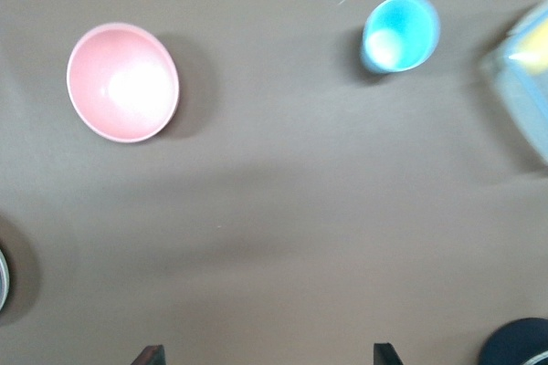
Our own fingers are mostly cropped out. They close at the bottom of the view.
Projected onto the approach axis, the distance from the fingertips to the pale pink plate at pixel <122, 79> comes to 33 centimetres.
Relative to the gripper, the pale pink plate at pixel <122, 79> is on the left.
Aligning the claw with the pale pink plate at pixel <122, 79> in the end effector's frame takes 21 centimetres left and 21 centimetres up.
